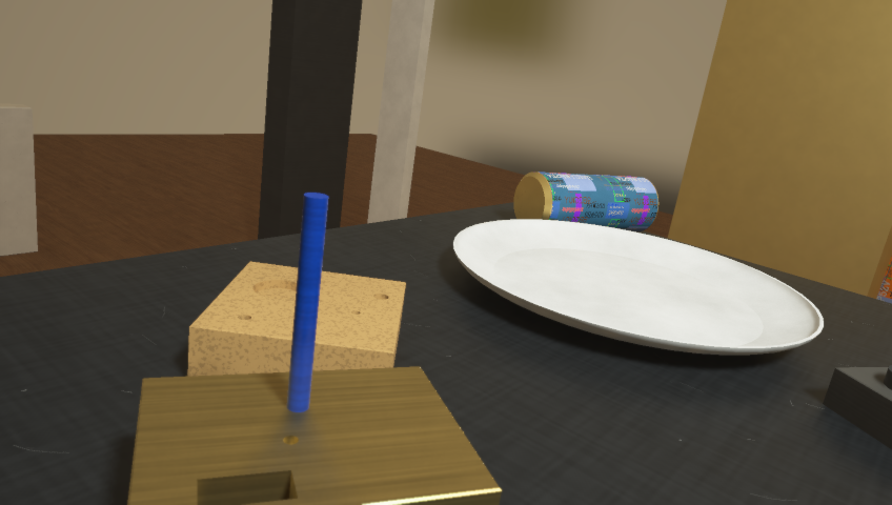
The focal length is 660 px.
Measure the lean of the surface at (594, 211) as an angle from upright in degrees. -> 2°.
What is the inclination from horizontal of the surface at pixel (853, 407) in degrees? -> 90°.
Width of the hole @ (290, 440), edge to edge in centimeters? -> 0.4 centimetres.
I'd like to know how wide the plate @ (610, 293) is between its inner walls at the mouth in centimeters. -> 23.2 centimetres.
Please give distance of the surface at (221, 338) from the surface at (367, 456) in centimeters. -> 11.1 centimetres.
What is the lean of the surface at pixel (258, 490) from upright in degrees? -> 0°.
